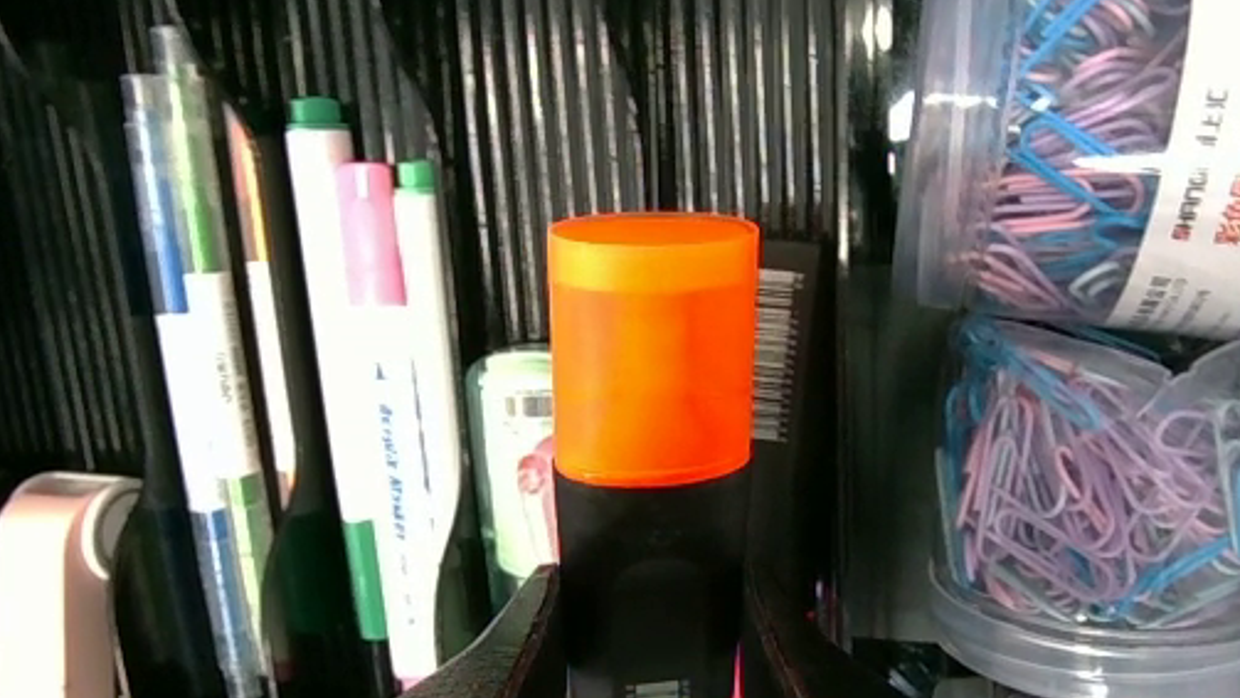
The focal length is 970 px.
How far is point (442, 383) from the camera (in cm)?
20.8
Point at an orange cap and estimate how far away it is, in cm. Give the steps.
Pixel: (654, 289)
Endpoints: (553, 349), (753, 349)
Size in the image = 753 - 553 = 200 px
Real size: about 2.5 cm
Distance from the camera = focal length * real size / size in the image = 970 * 2.5 / 200 = 12.1 cm
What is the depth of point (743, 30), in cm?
17.9
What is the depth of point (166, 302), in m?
0.22
